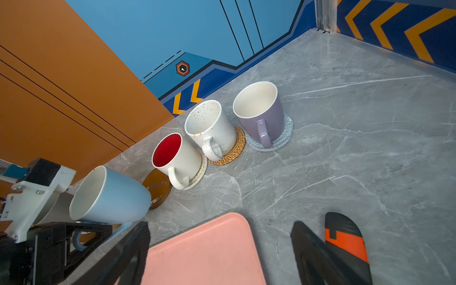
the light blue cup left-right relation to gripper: Left.
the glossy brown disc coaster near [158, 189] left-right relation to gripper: Left.
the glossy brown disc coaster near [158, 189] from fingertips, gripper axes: Left by 16.0 cm / down by 20.5 cm / forward by 24.9 cm.
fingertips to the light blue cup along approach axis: 12.8 cm.
